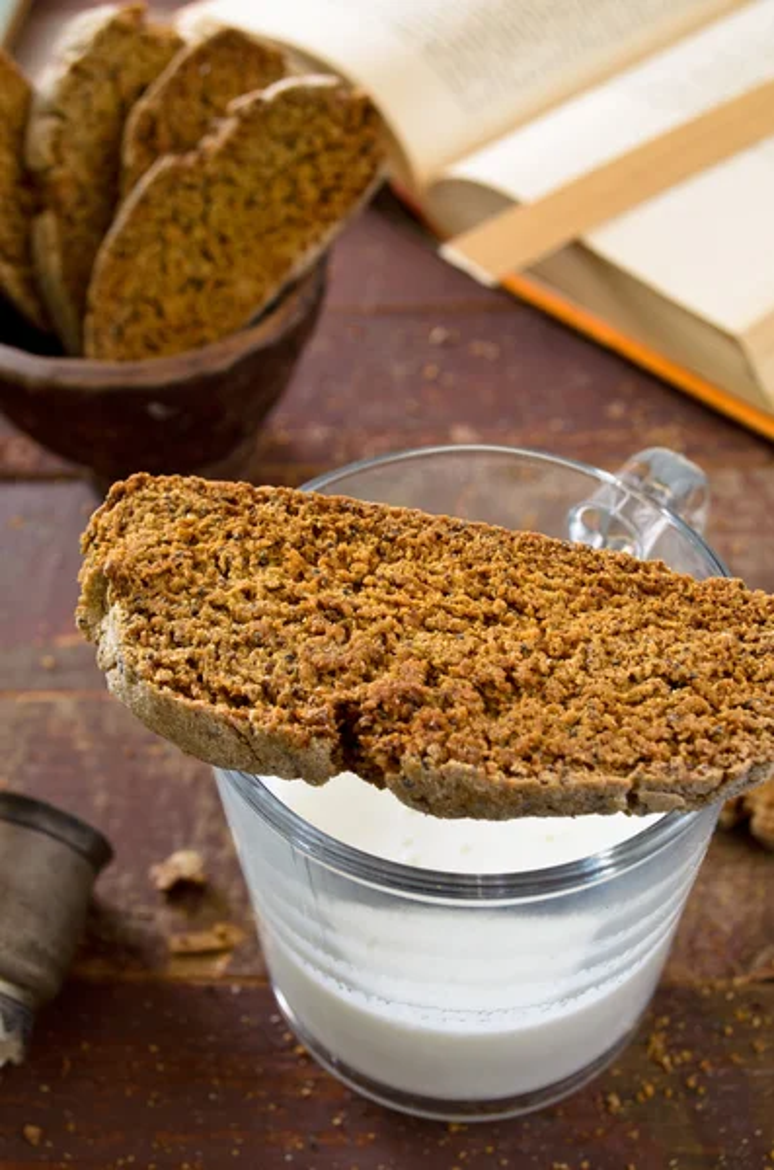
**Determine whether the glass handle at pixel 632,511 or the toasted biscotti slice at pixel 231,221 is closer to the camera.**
The glass handle

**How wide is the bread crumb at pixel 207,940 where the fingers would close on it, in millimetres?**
About 5mm

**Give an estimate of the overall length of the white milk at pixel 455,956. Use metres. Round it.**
About 0.07m

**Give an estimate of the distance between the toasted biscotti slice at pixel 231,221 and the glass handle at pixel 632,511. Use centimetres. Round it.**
About 11cm

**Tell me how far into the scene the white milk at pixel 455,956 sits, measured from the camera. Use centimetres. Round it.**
About 31cm

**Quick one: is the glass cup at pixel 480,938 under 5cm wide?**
No

